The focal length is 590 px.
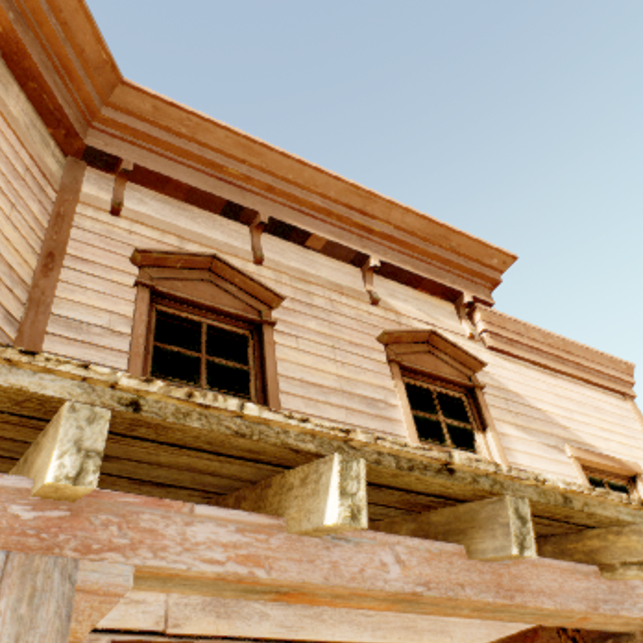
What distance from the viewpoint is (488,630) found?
452cm

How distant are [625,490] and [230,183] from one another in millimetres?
5677

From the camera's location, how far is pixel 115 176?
5.34 m

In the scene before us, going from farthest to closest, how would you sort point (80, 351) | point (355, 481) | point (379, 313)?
point (379, 313), point (80, 351), point (355, 481)

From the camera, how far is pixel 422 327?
6623mm

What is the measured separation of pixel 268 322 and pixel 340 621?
239 cm

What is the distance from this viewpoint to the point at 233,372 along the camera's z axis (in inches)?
197

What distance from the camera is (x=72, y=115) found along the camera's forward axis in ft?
16.2

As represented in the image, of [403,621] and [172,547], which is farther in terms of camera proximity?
[403,621]

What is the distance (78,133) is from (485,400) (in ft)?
15.6

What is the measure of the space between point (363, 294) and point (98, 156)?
9.72 feet

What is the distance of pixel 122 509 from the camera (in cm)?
149

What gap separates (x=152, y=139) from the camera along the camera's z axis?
546 cm

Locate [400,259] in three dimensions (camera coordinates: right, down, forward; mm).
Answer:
(894, -727, 6854)

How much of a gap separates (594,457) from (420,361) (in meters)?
2.35

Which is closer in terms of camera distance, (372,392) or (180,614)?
(180,614)

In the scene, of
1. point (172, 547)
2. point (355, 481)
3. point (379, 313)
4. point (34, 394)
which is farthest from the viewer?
point (379, 313)

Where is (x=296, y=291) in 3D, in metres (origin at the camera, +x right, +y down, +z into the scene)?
(-0.25, -0.31, 5.78)

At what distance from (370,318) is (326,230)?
108 centimetres

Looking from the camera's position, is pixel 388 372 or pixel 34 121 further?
pixel 388 372

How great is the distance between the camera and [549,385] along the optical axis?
7399mm

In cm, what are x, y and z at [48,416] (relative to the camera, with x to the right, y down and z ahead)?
(-66, 23, 141)

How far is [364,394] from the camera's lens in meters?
5.39
